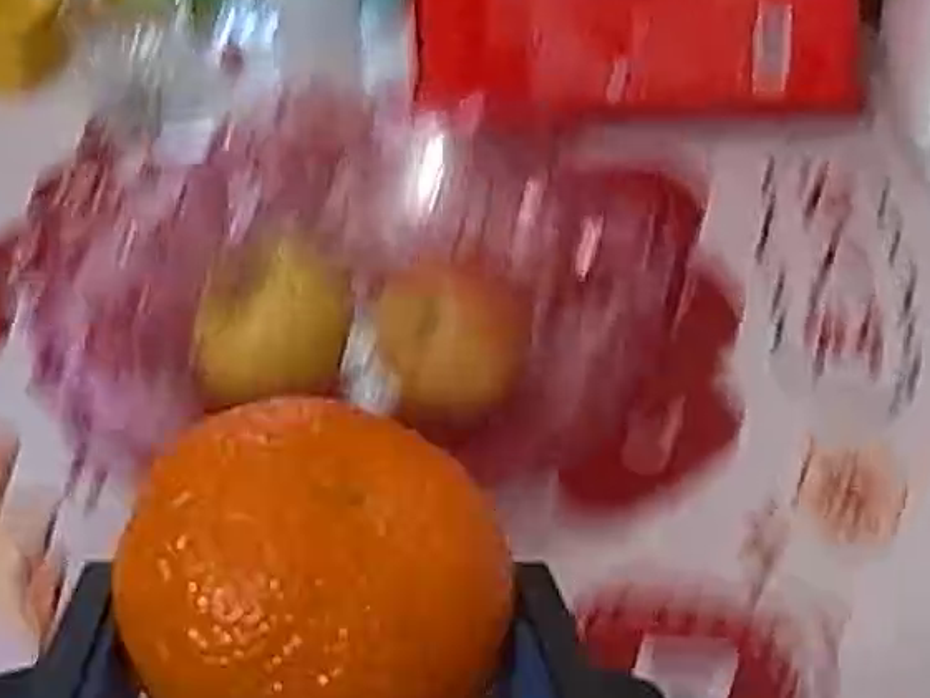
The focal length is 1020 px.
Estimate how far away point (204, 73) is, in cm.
68.9
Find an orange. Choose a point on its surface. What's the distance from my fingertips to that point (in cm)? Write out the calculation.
Where the fingertips would meet: pixel (322, 603), depth: about 12.9 cm
Orange: pixel (314, 577), depth: about 10.1 cm
Forward = object depth - fingertip depth = 10.1 - 12.9 = -2.8 cm
Right of the fingertips: about -0.1 cm
Down from the fingertips: about -1.1 cm
Total distance = sqrt(forward^2 + right^2 + down^2) = sqrt((-2.8)^2 + (-0.1)^2 + (-1.1)^2) = 3.0 cm
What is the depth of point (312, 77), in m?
0.68
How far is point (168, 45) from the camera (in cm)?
68.0
